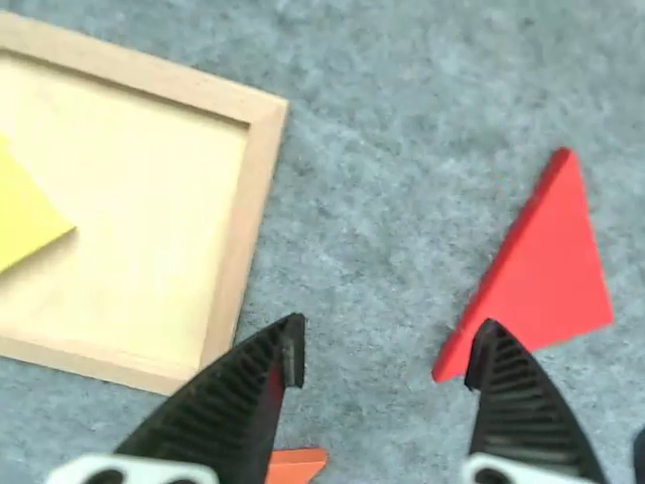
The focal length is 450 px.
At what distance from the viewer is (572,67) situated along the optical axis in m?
0.138

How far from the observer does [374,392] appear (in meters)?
0.185

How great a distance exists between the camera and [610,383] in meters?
0.182

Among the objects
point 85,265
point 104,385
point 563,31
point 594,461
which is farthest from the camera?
point 104,385

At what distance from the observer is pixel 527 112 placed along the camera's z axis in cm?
14.3

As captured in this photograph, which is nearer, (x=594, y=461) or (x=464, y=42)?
(x=594, y=461)

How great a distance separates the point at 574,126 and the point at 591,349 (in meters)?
0.087

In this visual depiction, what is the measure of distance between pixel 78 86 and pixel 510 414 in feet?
0.484

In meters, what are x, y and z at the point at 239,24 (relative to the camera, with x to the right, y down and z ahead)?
(-0.028, -0.064, 0.134)

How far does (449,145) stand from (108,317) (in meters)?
0.137

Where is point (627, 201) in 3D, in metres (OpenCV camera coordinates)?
(0.099, -0.014, 0.153)

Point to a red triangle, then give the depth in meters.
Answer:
[545,262], 0.156 meters

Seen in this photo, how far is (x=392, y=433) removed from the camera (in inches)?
7.60

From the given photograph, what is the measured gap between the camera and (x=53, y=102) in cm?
14.1

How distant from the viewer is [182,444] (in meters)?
0.080

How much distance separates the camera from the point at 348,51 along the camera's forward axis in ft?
0.449

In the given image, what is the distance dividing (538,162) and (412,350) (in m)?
0.082

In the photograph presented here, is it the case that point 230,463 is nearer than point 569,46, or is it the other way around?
point 230,463
